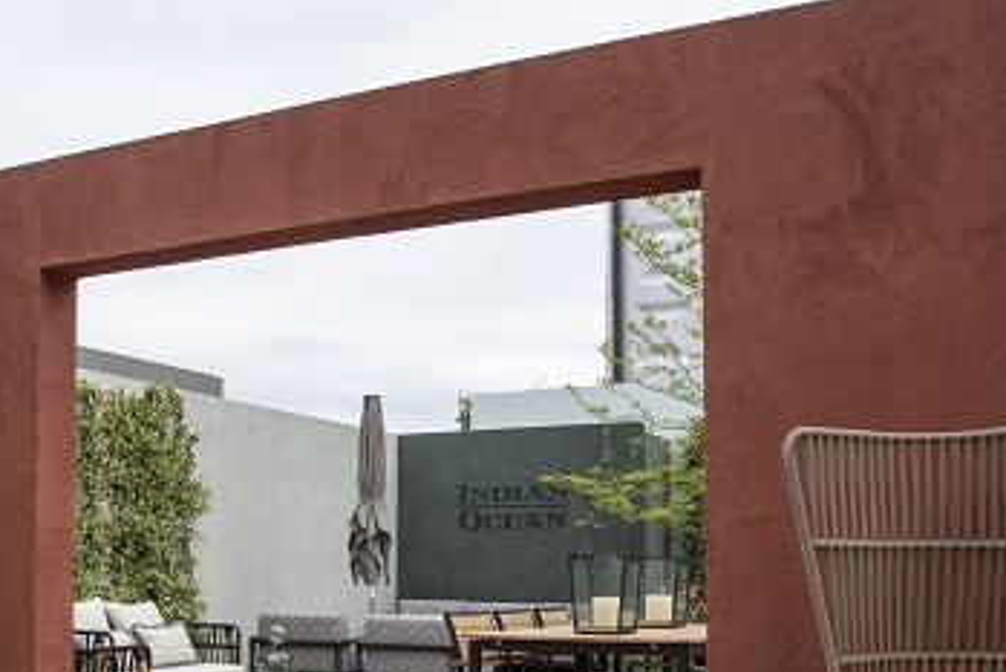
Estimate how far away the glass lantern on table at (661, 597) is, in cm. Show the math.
Opposite edges: (664, 556), (664, 628)
Physical size ~ 38.3 cm
Size in the image = 628 - 556 = 72 px
Focal length ~ 1290 px
Distance from the camera = focal length * physical size / size in the image = 1290 * 38.3 / 72 = 686.2 cm
